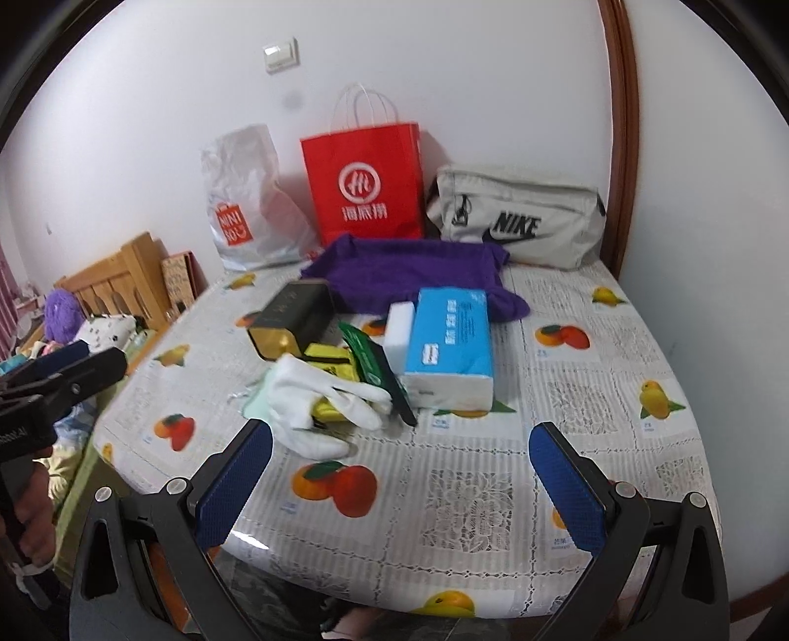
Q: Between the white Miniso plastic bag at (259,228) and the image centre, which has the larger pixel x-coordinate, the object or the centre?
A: The centre.
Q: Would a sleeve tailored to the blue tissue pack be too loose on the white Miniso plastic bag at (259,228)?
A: No.
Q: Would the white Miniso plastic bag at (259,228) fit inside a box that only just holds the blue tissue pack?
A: No.
